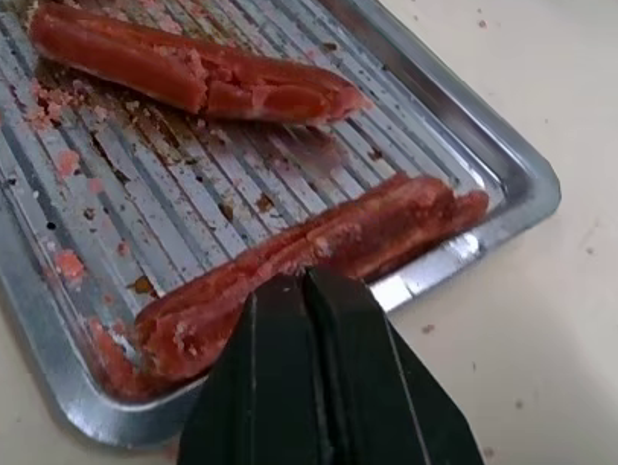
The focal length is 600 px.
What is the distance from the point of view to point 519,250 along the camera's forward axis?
0.164 meters

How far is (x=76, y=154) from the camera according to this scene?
147 millimetres

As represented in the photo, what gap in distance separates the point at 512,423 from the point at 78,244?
105 mm

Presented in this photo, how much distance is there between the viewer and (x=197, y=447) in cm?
6.0

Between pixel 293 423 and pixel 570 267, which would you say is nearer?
pixel 293 423

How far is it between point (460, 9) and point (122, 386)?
0.190 metres

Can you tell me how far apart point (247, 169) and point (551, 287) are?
8.5 cm

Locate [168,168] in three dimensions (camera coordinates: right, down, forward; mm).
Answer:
(-36, -16, 152)

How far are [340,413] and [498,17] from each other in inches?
8.43

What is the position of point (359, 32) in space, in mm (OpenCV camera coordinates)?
(16, -65, 200)

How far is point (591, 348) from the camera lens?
15.1 cm

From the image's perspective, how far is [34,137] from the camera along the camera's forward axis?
0.479ft

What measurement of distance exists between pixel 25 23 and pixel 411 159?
118 millimetres

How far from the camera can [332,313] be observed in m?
0.077

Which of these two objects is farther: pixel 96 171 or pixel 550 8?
pixel 550 8

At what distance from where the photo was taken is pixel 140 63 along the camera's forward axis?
0.511 ft

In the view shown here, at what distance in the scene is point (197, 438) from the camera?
0.061 m

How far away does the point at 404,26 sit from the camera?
0.656 feet

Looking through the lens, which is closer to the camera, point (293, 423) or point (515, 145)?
point (293, 423)

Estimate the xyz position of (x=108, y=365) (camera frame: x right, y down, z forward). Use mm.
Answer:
(-40, 26, 116)

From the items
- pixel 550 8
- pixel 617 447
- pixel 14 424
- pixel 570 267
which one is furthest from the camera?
pixel 550 8

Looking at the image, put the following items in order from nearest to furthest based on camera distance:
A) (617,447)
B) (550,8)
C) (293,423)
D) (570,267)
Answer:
(293,423), (617,447), (570,267), (550,8)

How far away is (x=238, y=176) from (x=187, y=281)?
35 millimetres
